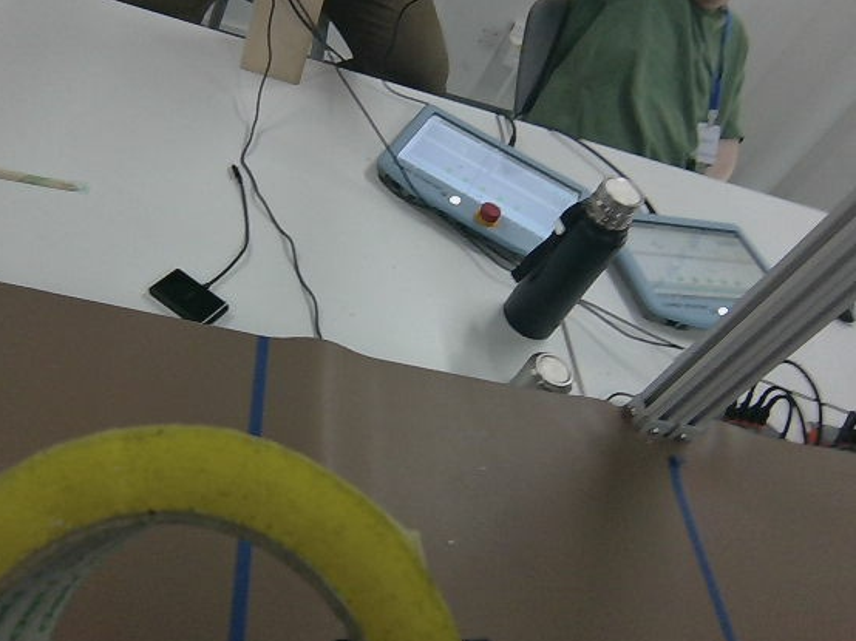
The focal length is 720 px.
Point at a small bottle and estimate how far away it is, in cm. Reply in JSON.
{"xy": [566, 263], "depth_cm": 81.2}
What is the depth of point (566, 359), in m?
0.893
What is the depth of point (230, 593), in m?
0.482
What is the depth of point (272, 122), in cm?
101.9
